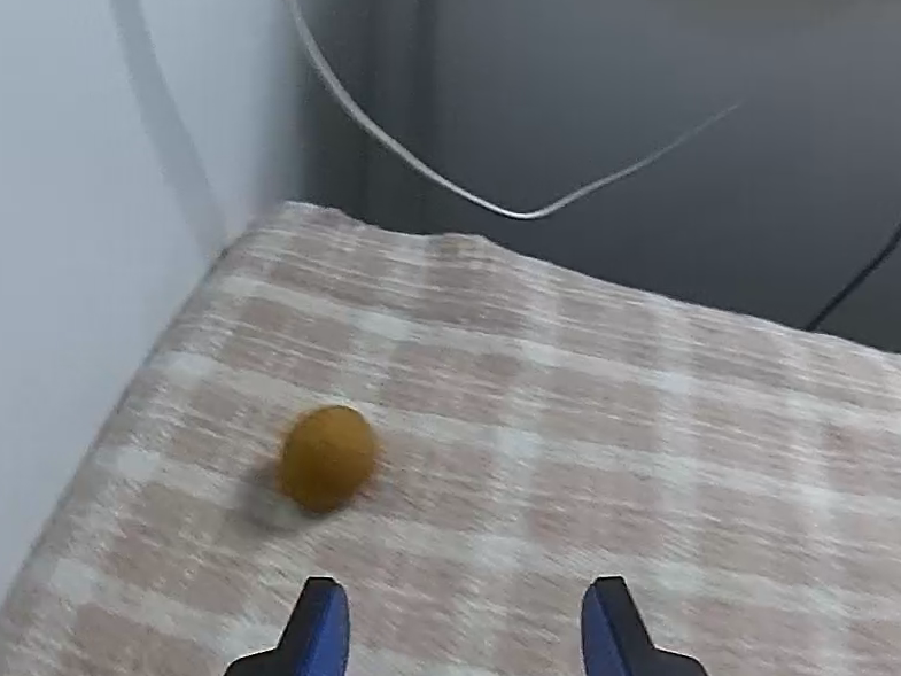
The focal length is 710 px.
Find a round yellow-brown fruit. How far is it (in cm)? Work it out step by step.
Pixel: (329, 452)
Endpoints: (291, 497), (362, 416)
Size in pixels = √((362 − 291)² + (497 − 416)²) = 108 px
True size ≈ 2.8 cm
Depth = focal length × true size ÷ size in pixels = 710 × 2.8 ÷ 108 = 18.4 cm
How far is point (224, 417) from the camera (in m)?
0.194
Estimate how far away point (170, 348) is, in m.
0.207
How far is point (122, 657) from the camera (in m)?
0.144
